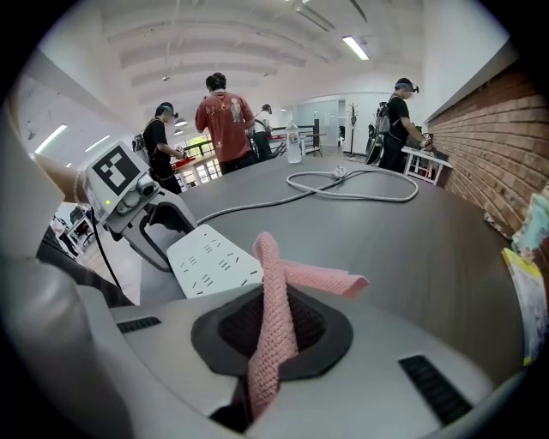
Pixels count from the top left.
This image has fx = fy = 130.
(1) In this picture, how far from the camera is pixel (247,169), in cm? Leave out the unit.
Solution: 61.3
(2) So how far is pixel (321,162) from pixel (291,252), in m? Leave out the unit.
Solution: 0.524
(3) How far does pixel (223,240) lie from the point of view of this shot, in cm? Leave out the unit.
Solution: 17.3
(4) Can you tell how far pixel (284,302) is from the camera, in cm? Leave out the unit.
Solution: 7.7
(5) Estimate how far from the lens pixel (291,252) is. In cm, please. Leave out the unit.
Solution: 17.9
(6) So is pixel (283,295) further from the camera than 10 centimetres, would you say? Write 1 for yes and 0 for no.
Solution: 0
